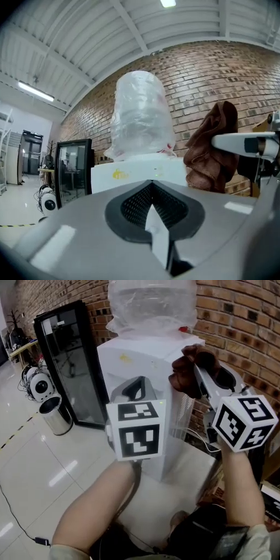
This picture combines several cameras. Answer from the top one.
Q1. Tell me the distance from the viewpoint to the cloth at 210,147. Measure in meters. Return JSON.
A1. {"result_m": 0.112}

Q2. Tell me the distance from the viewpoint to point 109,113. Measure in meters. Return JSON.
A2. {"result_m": 0.987}

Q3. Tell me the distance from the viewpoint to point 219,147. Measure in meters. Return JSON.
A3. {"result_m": 0.098}

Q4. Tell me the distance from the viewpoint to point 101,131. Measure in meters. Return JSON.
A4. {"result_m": 0.986}

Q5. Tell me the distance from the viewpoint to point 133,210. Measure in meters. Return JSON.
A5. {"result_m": 0.069}

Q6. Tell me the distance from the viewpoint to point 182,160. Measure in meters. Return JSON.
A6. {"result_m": 0.140}

